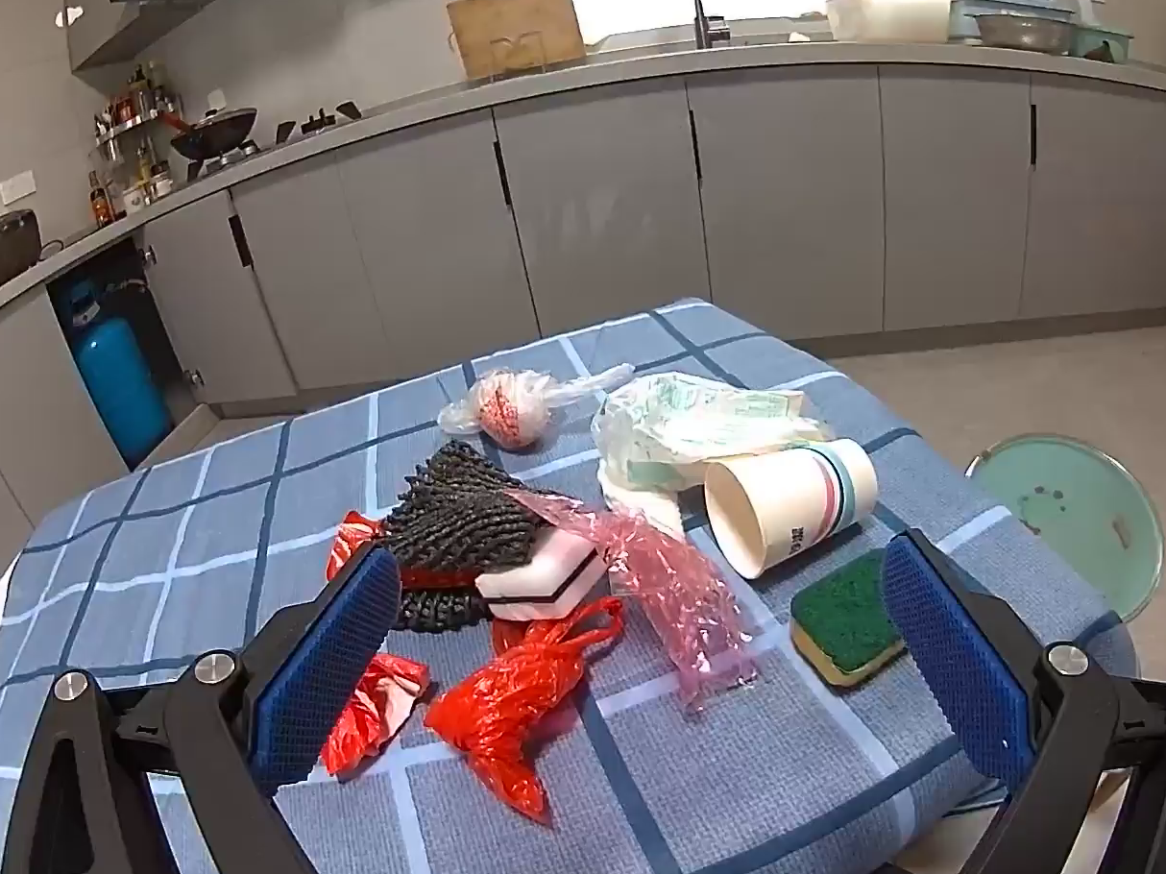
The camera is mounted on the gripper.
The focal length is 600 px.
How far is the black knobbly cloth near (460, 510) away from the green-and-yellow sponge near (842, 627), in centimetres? 21.4 centimetres
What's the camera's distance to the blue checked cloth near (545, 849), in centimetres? 19.1 centimetres
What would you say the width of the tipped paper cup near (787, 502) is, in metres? 0.056 metres
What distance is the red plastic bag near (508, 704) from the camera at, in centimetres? 22.0 centimetres
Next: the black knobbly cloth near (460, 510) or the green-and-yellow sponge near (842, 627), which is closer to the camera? The green-and-yellow sponge
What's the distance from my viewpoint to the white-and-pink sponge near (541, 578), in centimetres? 27.8 centimetres
